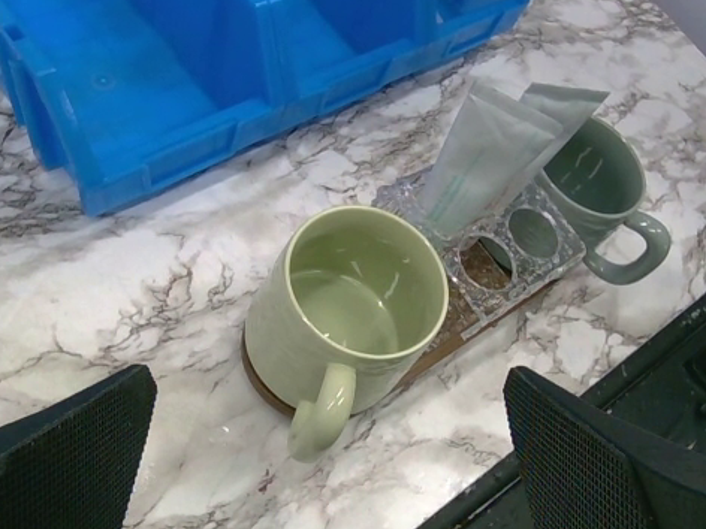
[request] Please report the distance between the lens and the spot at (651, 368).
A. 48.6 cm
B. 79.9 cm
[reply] A. 48.6 cm
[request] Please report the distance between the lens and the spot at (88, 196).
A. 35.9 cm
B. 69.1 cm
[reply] A. 35.9 cm
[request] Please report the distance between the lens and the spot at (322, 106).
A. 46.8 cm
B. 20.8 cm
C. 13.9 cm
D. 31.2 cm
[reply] A. 46.8 cm
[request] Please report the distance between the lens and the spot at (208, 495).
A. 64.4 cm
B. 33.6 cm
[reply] B. 33.6 cm
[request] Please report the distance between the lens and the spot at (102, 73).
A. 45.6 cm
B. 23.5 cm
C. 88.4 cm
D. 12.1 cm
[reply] A. 45.6 cm
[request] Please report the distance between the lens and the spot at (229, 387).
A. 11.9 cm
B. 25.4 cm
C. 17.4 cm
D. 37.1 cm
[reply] D. 37.1 cm
